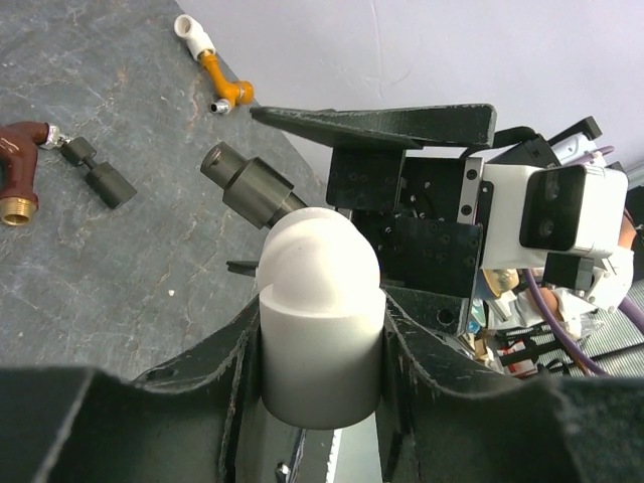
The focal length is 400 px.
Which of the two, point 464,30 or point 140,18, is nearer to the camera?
point 140,18

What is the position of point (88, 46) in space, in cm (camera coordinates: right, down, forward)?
(-28.6, -23.4, 46.6)

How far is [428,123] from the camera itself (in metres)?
0.204

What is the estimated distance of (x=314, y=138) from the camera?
22.2cm

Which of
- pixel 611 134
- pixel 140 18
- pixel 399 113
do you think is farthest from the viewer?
pixel 611 134

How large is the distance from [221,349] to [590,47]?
80.7cm

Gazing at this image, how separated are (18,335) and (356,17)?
66.9cm

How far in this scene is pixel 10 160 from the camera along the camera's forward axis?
0.317 m

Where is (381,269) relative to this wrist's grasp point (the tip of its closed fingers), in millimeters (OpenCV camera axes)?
(34, -3, 84)

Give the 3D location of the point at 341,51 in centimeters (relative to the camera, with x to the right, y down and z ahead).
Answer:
(2.5, -34.9, 71.6)

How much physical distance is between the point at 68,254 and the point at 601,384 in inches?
15.51

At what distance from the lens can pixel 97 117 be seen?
431 millimetres

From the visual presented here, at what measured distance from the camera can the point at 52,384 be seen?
1.30 inches

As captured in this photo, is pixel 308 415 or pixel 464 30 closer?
pixel 308 415

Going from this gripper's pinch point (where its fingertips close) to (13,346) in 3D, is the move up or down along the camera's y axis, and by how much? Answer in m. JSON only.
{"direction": "down", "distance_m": 0.056}

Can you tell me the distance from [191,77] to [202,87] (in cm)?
2.0

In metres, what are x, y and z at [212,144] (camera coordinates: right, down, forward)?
(-0.168, -0.144, 0.577)

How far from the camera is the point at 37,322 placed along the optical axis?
0.297 m

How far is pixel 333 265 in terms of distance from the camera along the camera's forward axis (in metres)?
0.100

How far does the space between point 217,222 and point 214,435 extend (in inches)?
18.58

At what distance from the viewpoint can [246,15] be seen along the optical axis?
70.4 centimetres

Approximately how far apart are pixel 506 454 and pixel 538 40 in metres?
0.788

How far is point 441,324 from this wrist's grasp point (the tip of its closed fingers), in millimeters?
85

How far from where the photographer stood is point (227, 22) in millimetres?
713

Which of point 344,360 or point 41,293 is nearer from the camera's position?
point 344,360

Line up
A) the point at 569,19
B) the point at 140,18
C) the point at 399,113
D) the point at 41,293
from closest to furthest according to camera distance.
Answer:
the point at 399,113, the point at 41,293, the point at 140,18, the point at 569,19

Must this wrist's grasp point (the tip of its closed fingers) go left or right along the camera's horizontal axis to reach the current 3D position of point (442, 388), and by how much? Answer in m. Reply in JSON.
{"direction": "right", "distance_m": 0.019}
